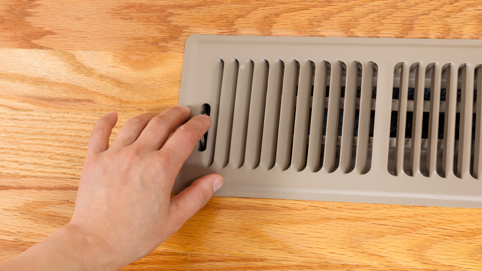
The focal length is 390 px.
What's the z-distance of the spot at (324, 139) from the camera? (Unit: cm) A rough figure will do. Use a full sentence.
From the lens, the spot at (324, 139) is about 35 centimeters away.
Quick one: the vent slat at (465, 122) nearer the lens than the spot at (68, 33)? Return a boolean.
true
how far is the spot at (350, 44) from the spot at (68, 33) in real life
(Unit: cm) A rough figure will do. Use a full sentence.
Measured in 3D, the distance from the spot at (68, 33) to the spot at (350, 44) is 27 centimeters.
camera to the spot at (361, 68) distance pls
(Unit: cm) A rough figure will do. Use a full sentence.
The range from the camera to the spot at (361, 68) is 35 centimeters.
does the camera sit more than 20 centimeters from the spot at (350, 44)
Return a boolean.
true
